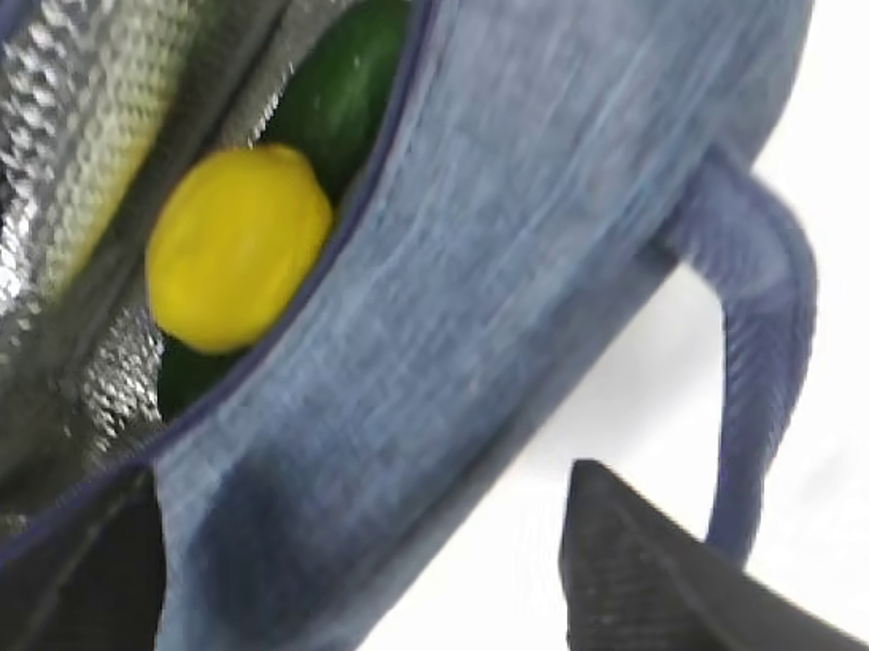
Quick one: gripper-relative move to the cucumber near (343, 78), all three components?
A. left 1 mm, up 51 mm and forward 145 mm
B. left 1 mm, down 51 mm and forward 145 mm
A
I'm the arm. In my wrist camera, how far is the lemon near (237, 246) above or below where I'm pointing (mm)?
Up 12 mm.
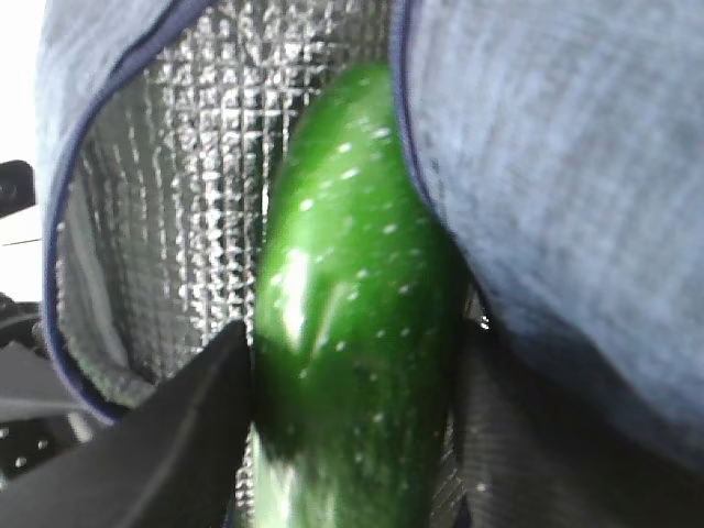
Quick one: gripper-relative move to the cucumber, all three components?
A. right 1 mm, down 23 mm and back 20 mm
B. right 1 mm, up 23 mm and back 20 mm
B
